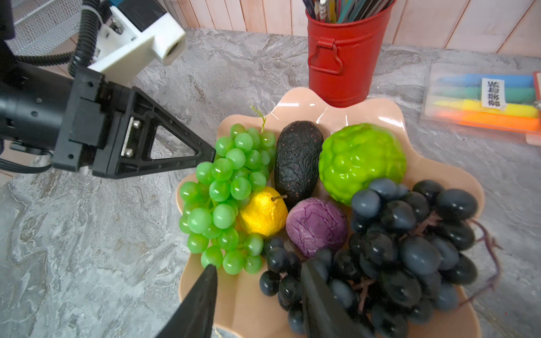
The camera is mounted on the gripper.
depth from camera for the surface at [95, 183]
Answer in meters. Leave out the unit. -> 0.344
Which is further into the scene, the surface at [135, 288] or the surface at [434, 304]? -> surface at [135, 288]
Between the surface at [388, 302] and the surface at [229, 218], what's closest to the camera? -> surface at [388, 302]
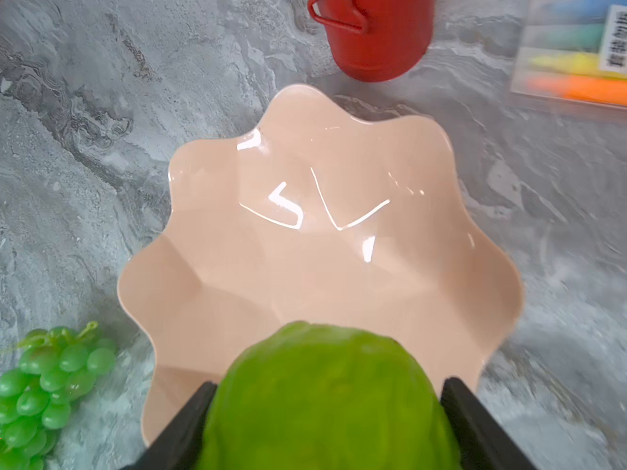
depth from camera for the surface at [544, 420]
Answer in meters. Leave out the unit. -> 0.206
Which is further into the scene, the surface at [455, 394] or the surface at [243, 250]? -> surface at [243, 250]
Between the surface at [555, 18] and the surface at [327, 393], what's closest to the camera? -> surface at [327, 393]
